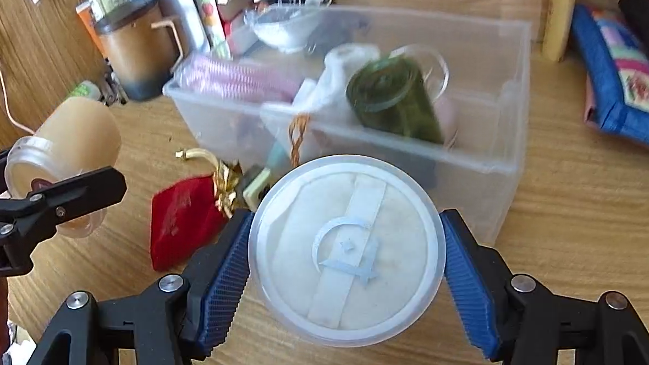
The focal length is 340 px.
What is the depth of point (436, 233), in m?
0.105
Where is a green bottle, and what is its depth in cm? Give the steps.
Pixel: (394, 97)
Edges: (357, 119), (428, 95)
Apparent span = √((428 - 357)² + (119 - 95)²) = 75 px
Physical span ≈ 3.8 cm
Distance = focal length × physical span / apparent span = 340 × 3.8 / 75 = 17.2 cm
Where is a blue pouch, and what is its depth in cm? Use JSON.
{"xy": [631, 91], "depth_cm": 19.0}
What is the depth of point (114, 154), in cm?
17.5
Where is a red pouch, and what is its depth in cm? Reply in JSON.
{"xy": [182, 223], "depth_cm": 21.3}
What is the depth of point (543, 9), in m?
0.335
